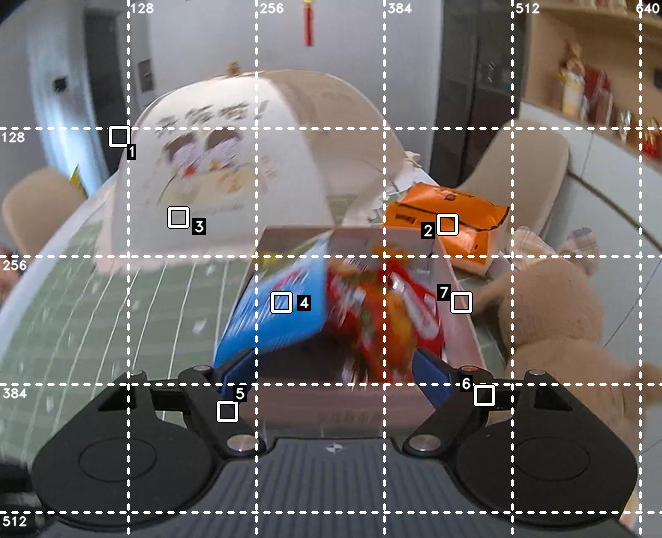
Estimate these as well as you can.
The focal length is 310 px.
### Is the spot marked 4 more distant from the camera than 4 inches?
yes

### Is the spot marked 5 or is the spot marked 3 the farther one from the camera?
the spot marked 3

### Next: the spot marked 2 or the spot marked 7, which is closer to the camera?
the spot marked 7

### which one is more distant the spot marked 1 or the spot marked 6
the spot marked 1

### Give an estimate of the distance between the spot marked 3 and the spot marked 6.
17.3 inches

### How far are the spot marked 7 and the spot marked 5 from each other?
8.9 inches

